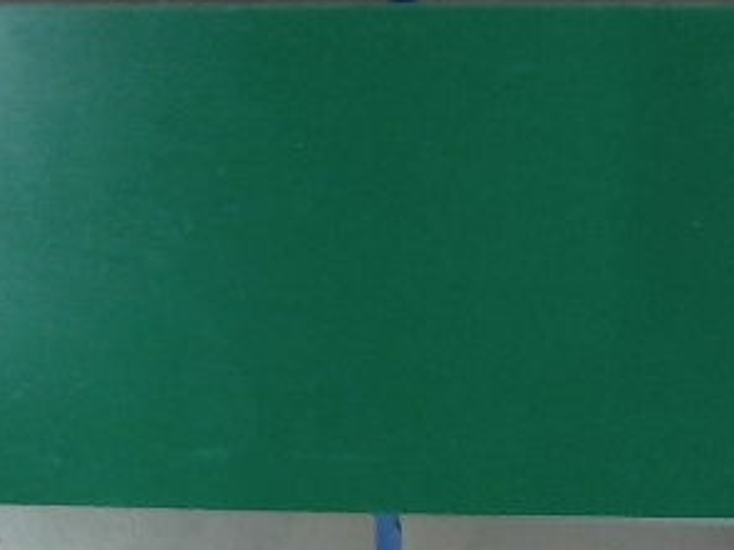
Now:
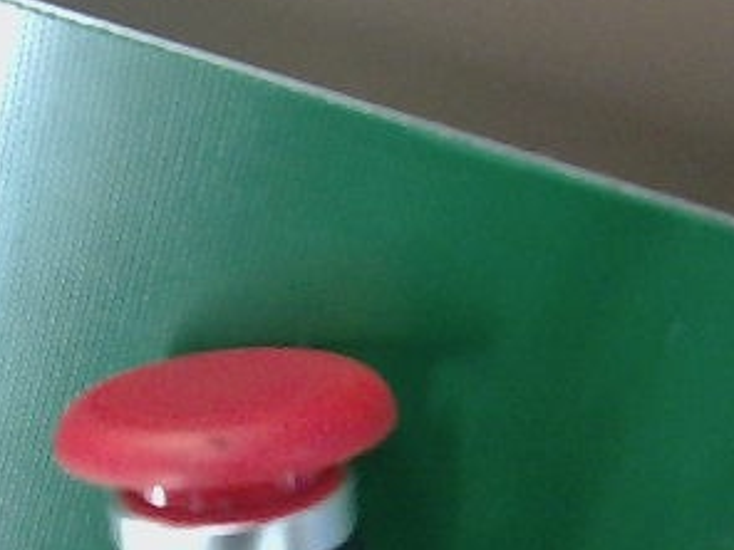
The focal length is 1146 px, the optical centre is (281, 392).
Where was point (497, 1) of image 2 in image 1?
out of view
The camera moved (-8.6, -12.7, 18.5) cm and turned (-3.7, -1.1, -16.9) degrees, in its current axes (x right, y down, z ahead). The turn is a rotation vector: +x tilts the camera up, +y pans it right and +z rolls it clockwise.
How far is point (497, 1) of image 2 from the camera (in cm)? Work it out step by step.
Match in image 1: out of view, so can't triangulate
Estimated depth: about 19.8 cm
